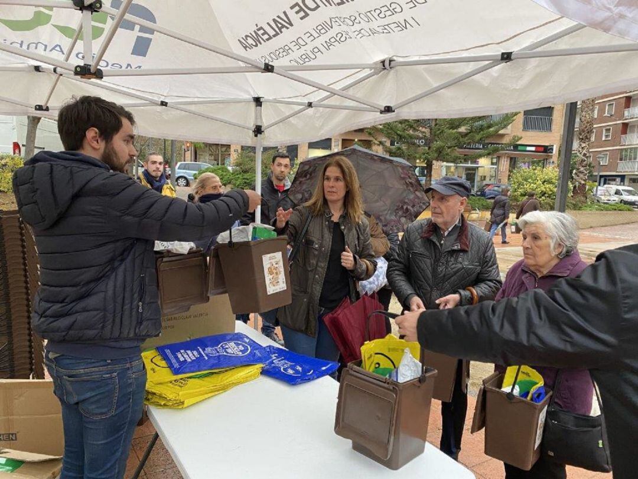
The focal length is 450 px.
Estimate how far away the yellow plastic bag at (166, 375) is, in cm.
194.9
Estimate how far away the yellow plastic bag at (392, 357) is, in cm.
161.2
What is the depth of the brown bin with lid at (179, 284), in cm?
180.4
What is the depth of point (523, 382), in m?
1.853
